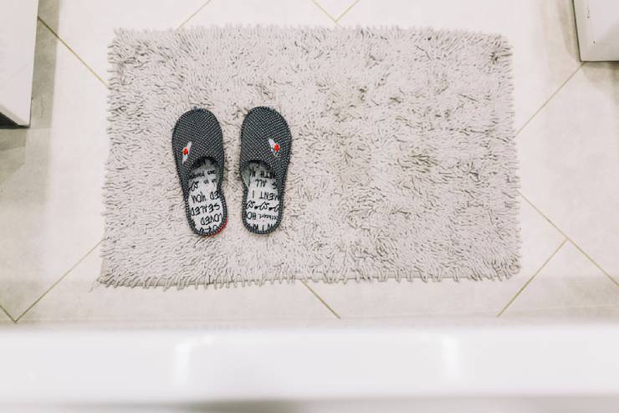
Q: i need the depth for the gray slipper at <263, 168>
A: 92.5 cm.
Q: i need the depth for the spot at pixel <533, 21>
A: 99.1 cm.
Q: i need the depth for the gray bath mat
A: 92.5 cm.
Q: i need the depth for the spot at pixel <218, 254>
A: 89.9 cm.
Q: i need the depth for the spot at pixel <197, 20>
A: 96.0 cm.
